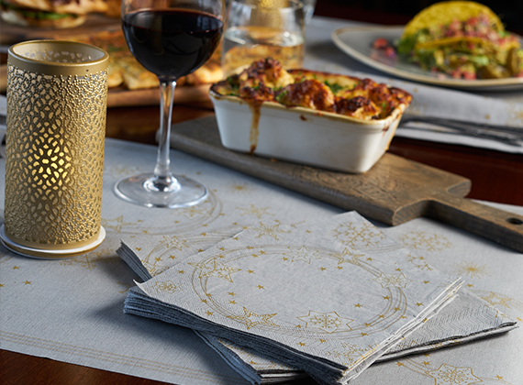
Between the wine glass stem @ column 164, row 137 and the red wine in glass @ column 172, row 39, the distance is three inches.
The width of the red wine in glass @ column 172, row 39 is three inches.
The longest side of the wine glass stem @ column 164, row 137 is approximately three inches.
